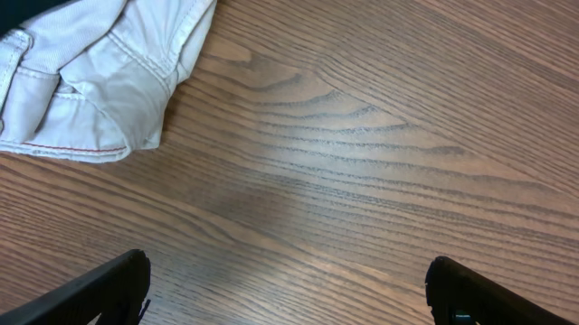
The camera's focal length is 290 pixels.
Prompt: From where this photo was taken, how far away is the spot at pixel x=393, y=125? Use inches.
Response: 9.1 inches

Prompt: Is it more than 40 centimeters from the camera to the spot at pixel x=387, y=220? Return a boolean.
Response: false

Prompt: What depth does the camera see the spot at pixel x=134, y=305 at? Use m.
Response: 0.087 meters

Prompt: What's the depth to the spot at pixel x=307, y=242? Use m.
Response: 0.229 meters

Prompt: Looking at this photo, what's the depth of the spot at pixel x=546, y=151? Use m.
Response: 0.249 meters

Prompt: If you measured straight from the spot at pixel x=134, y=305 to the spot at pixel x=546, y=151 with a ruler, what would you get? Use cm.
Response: 31.5 centimeters

